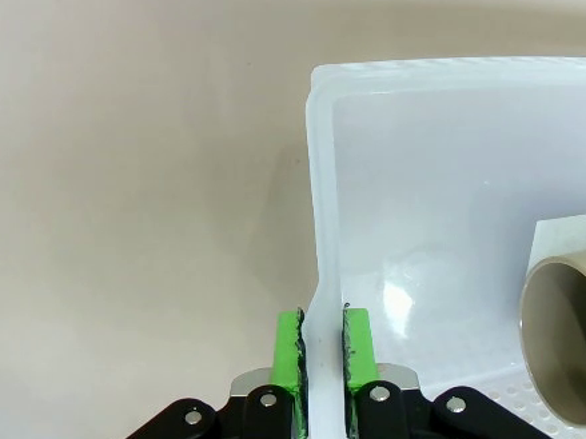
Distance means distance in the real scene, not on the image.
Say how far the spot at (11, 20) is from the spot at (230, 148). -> About 128 millimetres.
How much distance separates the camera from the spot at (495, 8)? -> About 208 millimetres.
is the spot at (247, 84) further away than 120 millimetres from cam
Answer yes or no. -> Yes.
